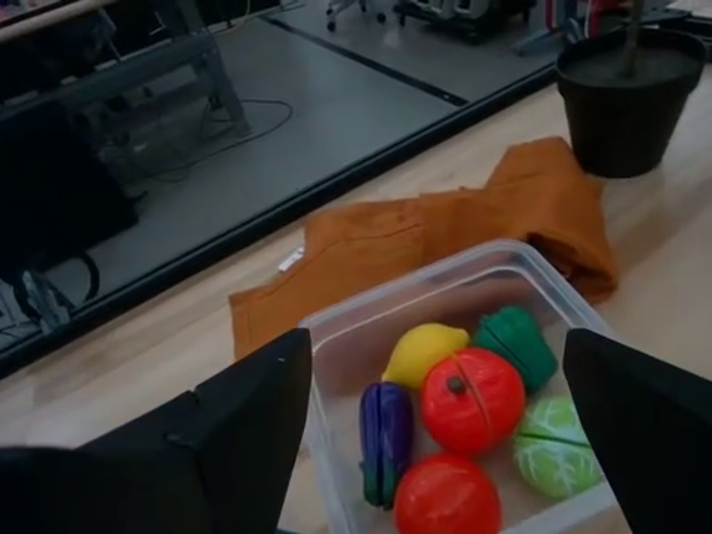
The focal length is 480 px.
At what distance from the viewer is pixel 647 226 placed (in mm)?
378

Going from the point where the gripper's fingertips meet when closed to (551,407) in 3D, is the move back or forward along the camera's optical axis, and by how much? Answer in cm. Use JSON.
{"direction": "forward", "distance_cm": 13.9}

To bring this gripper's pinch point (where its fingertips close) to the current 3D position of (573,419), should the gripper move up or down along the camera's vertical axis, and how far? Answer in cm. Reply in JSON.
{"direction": "down", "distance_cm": 5.9}

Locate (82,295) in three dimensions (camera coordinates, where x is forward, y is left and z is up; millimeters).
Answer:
(2015, 1093, -117)

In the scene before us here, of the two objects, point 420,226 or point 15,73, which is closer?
point 420,226

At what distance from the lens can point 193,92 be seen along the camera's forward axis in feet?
9.759

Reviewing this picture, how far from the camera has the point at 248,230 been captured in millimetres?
502

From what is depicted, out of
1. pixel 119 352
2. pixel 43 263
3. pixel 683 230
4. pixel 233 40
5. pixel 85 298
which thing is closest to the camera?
pixel 683 230

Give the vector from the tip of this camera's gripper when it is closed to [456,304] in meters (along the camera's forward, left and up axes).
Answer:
(0.216, -0.049, -0.006)

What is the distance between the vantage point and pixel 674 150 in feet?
1.433

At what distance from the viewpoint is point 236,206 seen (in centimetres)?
222.5

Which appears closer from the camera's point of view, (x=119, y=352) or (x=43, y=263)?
(x=119, y=352)

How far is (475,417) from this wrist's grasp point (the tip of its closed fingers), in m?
0.155

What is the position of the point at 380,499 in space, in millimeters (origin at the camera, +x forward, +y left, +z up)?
(260, -14, -127)

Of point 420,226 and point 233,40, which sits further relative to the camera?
point 233,40

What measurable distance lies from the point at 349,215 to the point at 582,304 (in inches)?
10.68

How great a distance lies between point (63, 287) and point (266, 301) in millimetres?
2034

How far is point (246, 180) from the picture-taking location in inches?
93.95

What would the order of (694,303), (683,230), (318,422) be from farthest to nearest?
(683,230)
(694,303)
(318,422)

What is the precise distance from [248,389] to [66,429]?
0.392 m

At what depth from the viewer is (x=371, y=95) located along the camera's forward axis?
9.011 ft

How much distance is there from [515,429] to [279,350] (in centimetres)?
20.1

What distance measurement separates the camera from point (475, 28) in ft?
9.471

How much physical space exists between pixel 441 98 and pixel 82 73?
1774 millimetres

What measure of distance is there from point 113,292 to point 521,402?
39.2cm

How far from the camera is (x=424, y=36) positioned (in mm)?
3240

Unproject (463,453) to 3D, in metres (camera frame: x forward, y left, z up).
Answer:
(0.248, -0.057, -0.098)
